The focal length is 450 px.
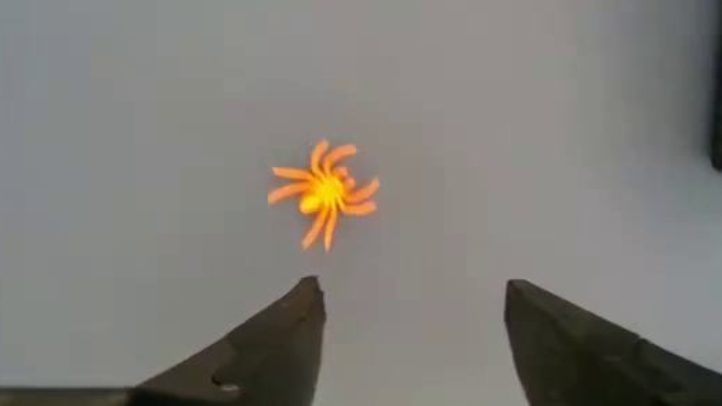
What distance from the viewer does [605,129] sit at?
0.573 feet

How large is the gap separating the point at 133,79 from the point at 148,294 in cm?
7.4

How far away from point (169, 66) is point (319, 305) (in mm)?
101

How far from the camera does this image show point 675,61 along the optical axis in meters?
0.174

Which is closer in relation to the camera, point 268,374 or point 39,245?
point 268,374

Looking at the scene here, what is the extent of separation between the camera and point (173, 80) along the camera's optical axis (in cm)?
14.8

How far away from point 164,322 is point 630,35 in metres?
0.203

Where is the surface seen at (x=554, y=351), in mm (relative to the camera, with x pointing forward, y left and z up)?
(79, -35, -27)

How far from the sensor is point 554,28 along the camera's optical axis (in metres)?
0.165

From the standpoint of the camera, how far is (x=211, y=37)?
0.148 m

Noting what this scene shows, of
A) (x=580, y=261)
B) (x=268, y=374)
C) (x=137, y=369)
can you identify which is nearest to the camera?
(x=268, y=374)

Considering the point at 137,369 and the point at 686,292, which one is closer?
the point at 137,369

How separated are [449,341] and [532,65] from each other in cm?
11.1

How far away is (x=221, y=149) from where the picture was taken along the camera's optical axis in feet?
0.504

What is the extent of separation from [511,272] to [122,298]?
14.7cm

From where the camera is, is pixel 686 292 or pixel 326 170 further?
pixel 686 292

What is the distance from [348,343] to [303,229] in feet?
0.160

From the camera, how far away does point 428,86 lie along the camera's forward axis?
6.35 inches

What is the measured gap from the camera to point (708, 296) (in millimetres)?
195

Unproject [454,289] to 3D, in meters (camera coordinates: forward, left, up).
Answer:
(0.176, -0.037, -0.034)

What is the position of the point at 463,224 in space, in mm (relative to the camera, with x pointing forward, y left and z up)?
(172, -39, -8)

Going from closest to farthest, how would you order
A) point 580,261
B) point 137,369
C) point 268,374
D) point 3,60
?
1. point 268,374
2. point 3,60
3. point 137,369
4. point 580,261

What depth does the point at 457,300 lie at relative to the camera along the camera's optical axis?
6.96 inches
